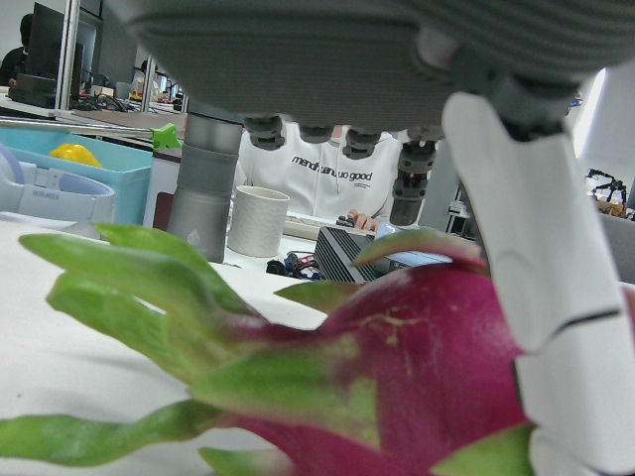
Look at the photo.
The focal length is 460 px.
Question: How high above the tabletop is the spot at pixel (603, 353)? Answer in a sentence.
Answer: Relative to the tabletop, the height of the spot at pixel (603, 353) is 11.3cm.

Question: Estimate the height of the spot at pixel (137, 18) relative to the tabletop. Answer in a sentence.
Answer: Relative to the tabletop, the height of the spot at pixel (137, 18) is 14.4cm.

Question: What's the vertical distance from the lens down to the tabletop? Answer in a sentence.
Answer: The camera is 13.3cm above the tabletop.

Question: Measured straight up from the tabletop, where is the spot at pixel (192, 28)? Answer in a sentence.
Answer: Relative to the tabletop, the height of the spot at pixel (192, 28) is 14.5cm.

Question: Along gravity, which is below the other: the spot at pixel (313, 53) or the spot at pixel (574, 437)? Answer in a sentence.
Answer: Of the spot at pixel (313, 53) and the spot at pixel (574, 437), the spot at pixel (574, 437) is lower.

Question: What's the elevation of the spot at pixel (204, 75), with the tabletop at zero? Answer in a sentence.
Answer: Measured up from the tabletop, the spot at pixel (204, 75) is at 13.8cm.

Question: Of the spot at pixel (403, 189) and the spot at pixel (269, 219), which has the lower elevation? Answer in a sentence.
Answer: Of the spot at pixel (403, 189) and the spot at pixel (269, 219), the spot at pixel (269, 219) is lower.

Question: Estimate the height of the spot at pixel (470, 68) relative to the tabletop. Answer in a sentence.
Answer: Measured up from the tabletop, the spot at pixel (470, 68) is at 14.9cm.

